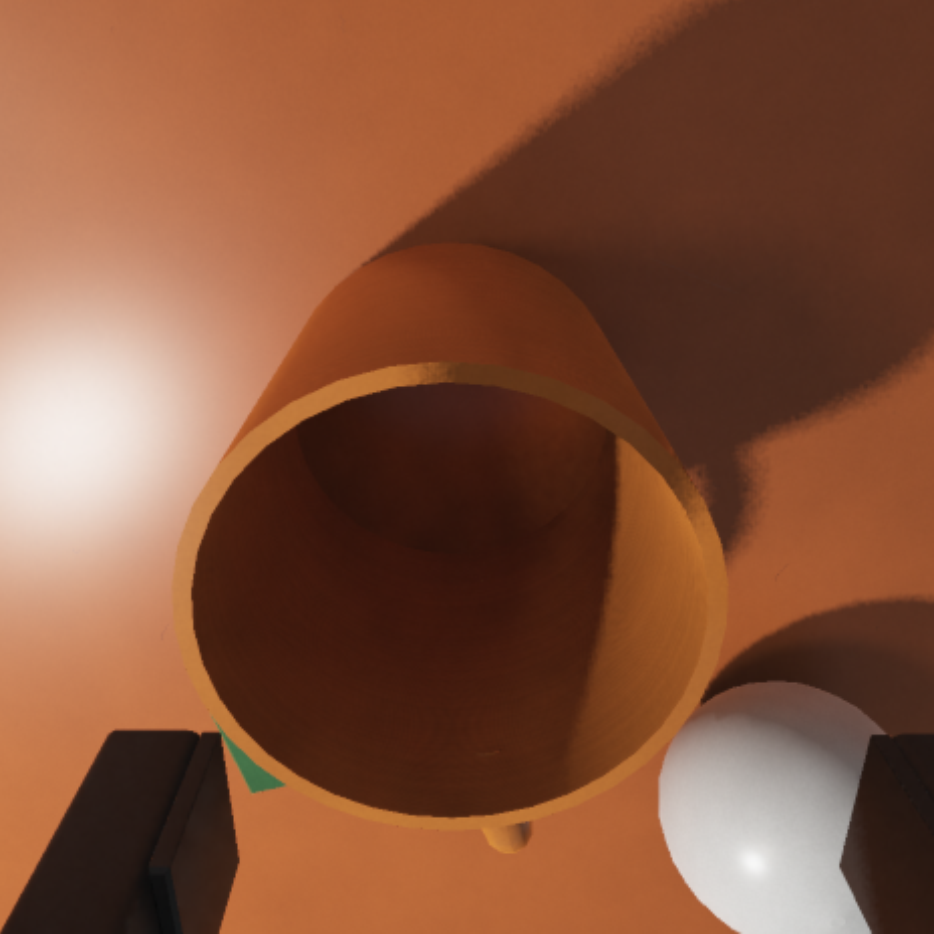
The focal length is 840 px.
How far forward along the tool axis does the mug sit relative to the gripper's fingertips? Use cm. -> around 11.6 cm
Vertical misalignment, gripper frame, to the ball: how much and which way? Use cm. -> 7.2 cm down
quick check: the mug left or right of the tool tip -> left
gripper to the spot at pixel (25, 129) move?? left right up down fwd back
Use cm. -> 11.0 cm left, 7.6 cm up and 12.1 cm forward
